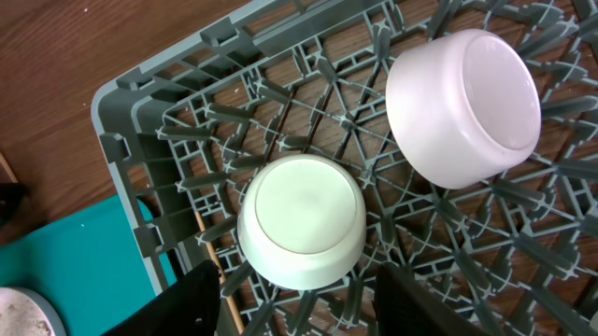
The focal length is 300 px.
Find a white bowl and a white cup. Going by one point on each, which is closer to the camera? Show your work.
White bowl: pixel (302, 216), depth ≈ 23.7 cm
White cup: pixel (463, 104), depth ≈ 18.2 cm
Compare the depths: 18.2 < 23.7
Closer to the camera: white cup
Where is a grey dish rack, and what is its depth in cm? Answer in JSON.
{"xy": [290, 111], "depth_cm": 33.5}
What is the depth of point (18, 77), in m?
0.444
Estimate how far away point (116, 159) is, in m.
0.290
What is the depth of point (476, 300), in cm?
28.7
